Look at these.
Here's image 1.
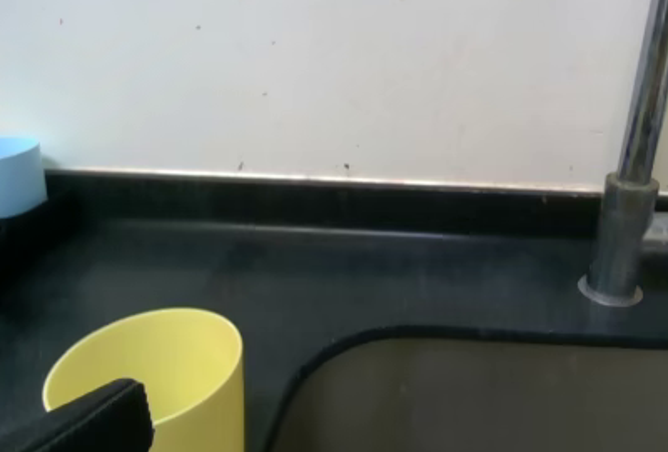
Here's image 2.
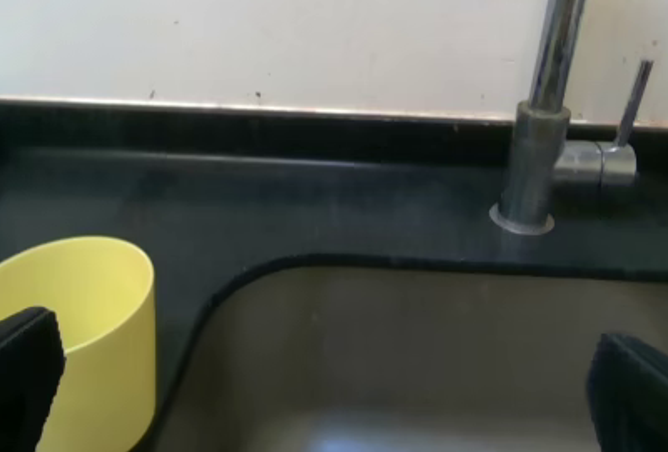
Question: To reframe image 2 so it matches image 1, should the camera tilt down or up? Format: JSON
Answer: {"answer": "up"}

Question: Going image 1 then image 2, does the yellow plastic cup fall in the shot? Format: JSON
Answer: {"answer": "no"}

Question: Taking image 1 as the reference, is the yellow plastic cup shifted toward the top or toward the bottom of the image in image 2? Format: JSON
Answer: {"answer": "toward the top"}

